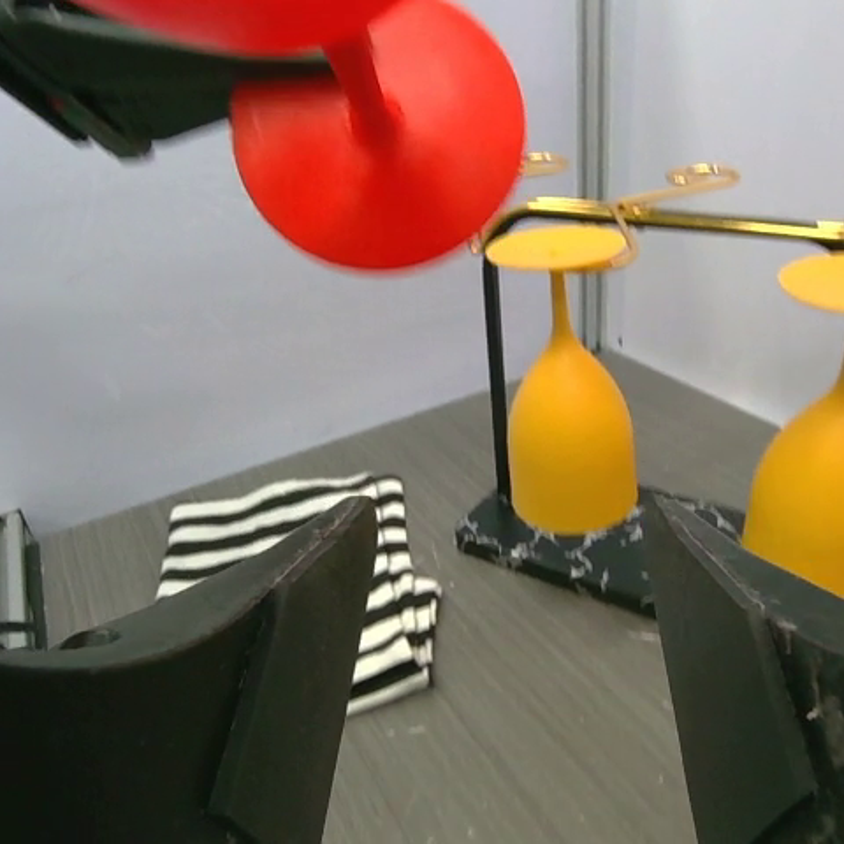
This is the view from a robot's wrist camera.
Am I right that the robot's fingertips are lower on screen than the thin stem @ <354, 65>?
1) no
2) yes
2

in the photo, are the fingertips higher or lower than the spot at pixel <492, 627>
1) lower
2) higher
2

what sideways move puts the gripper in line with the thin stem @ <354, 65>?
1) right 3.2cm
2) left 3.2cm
2

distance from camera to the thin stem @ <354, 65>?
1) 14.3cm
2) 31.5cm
1

